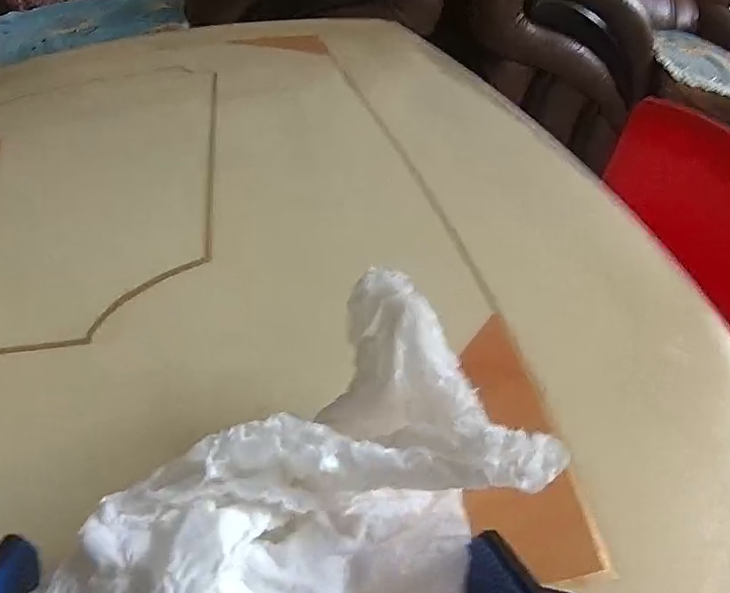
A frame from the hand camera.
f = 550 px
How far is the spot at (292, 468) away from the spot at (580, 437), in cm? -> 9.4
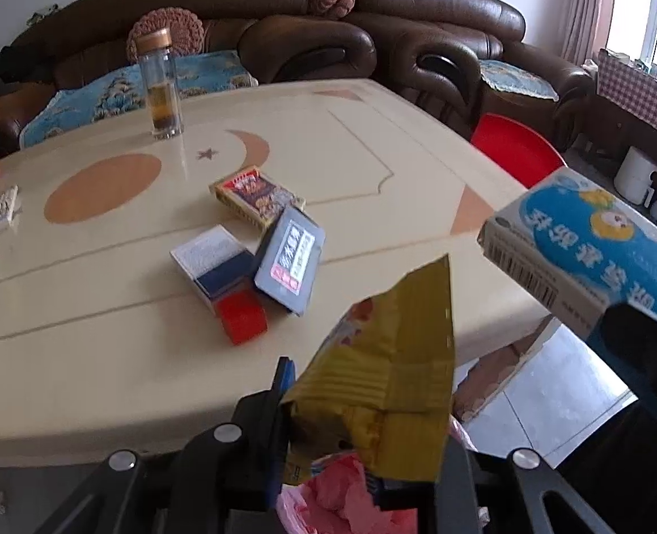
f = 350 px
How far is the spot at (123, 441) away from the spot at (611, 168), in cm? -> 274.3
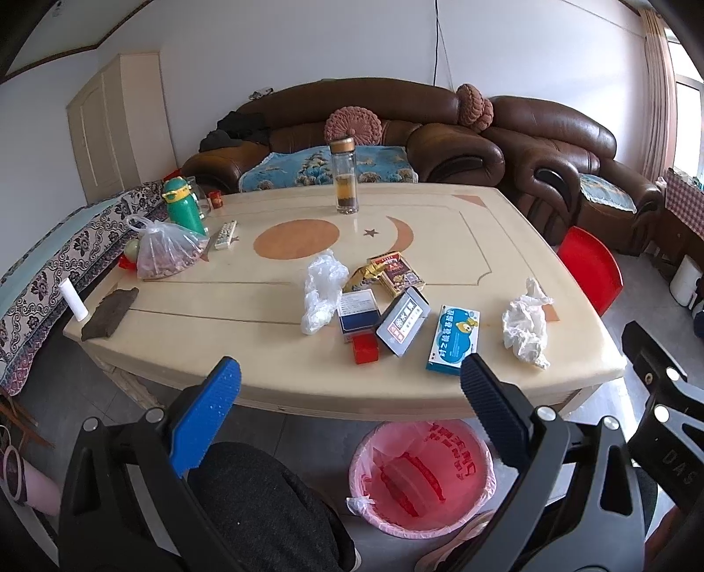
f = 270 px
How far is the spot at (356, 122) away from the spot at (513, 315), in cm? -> 156.5
